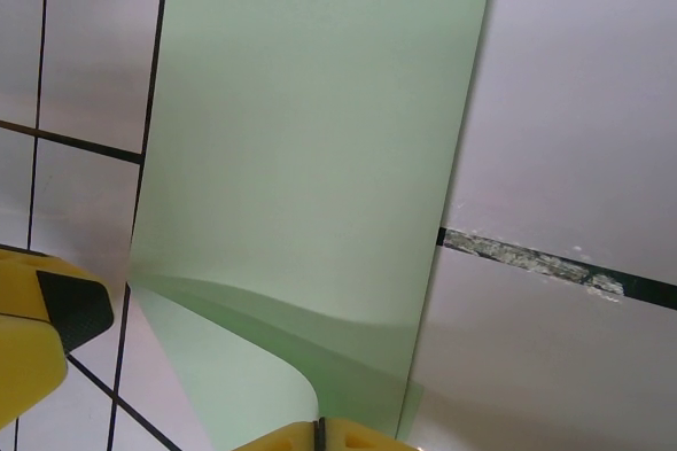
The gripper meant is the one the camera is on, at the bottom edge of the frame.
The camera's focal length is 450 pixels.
- Looking at this wrist-camera photo, should the end effector go up or down to be pointed right at the green paper at x=304, y=126?
- Up from the camera's view.
